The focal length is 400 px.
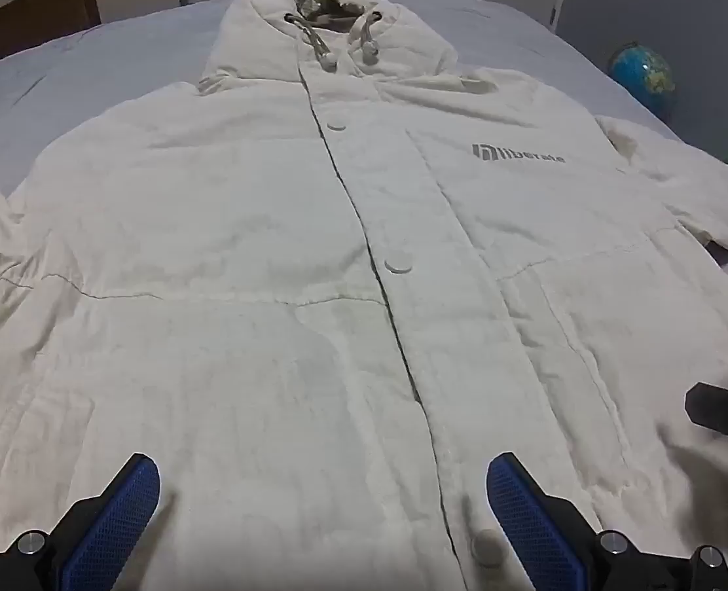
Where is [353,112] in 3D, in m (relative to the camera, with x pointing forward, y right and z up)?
(0.302, -0.006, 0.148)

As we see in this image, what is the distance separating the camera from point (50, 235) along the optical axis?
184 mm

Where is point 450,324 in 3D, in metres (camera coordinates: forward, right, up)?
(0.183, 0.040, -0.013)

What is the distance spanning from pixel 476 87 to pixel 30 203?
404 millimetres

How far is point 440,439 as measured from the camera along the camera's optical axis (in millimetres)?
142

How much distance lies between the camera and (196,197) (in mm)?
227

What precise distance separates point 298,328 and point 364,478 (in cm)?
7.3

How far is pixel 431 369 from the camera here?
0.545 feet

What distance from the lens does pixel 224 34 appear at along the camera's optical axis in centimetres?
32.0

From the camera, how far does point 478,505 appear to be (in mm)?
125

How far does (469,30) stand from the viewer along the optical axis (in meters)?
0.613

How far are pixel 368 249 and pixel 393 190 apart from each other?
5.5 centimetres

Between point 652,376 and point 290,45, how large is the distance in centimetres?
37.5

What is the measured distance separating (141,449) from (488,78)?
425mm

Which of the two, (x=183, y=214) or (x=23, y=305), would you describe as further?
(x=183, y=214)

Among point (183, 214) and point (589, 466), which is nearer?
point (589, 466)

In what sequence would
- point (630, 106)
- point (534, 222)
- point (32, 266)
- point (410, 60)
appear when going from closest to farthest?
1. point (32, 266)
2. point (534, 222)
3. point (410, 60)
4. point (630, 106)

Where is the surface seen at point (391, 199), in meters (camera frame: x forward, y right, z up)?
(0.241, 0.017, 0.059)

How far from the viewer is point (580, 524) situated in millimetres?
70

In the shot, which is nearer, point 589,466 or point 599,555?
point 599,555

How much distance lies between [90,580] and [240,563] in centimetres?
5.7

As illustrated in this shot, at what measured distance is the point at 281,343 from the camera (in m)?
0.165

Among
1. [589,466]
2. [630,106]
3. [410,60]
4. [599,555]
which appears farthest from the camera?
[630,106]
